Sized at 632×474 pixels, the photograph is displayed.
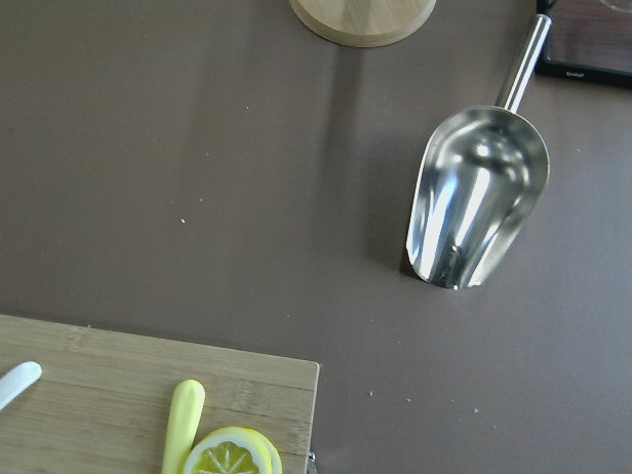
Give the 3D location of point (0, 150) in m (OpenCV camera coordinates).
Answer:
(-0.278, -0.077, 0.418)

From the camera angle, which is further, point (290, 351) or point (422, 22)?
point (422, 22)

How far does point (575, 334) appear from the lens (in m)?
0.382

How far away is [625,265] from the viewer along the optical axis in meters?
0.398

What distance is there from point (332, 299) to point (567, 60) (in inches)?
12.49

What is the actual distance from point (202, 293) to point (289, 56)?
0.772 ft

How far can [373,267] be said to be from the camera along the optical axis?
0.395 metres

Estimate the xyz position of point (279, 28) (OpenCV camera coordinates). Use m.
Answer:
(-0.035, -0.201, 0.456)

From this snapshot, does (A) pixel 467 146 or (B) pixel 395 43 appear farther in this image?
(B) pixel 395 43

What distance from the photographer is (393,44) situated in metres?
0.453

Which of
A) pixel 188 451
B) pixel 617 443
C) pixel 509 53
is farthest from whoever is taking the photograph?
pixel 509 53

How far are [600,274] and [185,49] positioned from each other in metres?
0.421

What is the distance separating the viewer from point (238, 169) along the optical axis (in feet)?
1.365

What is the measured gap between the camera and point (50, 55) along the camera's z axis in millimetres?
444

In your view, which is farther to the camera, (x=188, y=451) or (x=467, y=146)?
(x=467, y=146)

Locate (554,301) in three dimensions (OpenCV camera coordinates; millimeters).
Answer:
(196, 53, 389)

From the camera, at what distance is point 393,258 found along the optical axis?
0.397 m

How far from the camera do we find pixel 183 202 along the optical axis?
0.407 metres

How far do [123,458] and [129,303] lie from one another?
114 mm

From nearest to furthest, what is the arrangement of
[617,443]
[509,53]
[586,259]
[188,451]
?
[188,451] < [617,443] < [586,259] < [509,53]

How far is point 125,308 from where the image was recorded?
382 mm

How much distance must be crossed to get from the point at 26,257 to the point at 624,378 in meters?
0.492

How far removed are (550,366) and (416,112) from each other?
0.799 ft
